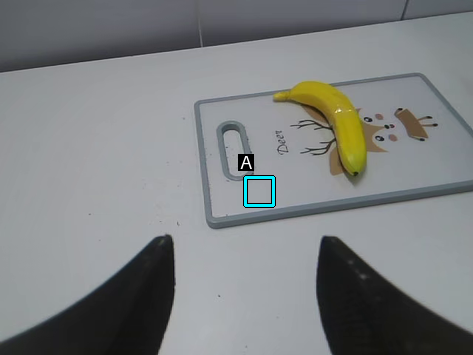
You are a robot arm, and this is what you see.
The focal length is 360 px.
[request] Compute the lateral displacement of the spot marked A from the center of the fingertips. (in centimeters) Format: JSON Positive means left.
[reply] {"left_cm": -2.1}
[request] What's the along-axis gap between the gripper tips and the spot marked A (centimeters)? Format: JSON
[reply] {"result_cm": 30.1}
